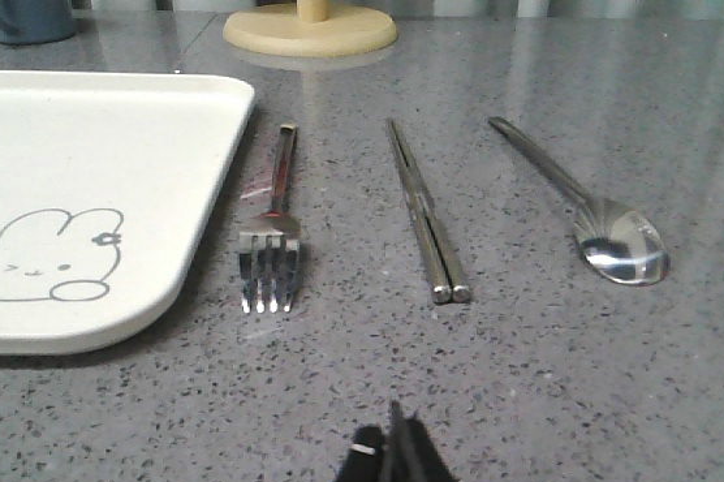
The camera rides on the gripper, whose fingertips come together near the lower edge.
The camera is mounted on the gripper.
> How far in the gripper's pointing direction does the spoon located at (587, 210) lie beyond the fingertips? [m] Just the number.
0.189
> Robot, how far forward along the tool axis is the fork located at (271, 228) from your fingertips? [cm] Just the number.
14.4
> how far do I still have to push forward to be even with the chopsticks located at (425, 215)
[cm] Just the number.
18.5
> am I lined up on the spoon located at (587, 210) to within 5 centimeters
Nope
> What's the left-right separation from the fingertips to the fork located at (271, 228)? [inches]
1.8 left
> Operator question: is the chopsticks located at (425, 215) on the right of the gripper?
Yep
